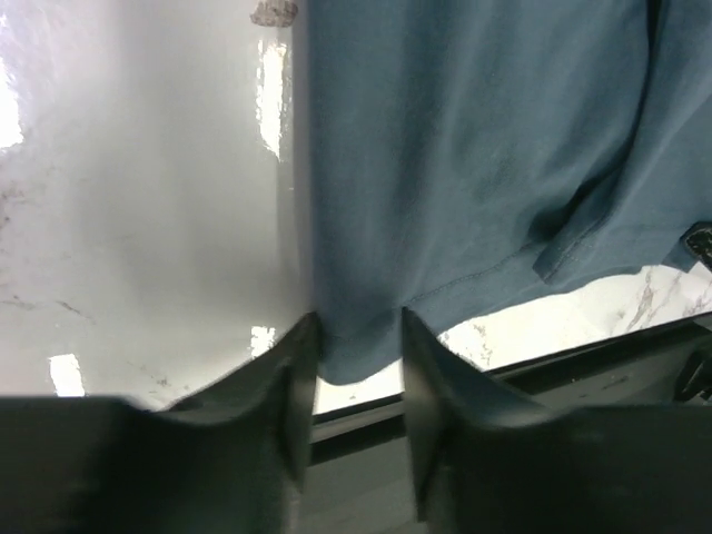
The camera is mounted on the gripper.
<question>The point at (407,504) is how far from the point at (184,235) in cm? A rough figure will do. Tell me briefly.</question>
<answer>Around 20 centimetres, point to point.</answer>
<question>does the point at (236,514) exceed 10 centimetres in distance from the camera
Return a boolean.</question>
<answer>false</answer>
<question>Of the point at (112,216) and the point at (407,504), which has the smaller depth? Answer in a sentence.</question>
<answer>The point at (112,216) is the nearer one.</answer>
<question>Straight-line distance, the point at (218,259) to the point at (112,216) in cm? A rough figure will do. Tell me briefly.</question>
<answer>3 centimetres</answer>
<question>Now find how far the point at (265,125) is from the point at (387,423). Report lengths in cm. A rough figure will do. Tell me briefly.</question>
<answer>15 centimetres or so.</answer>
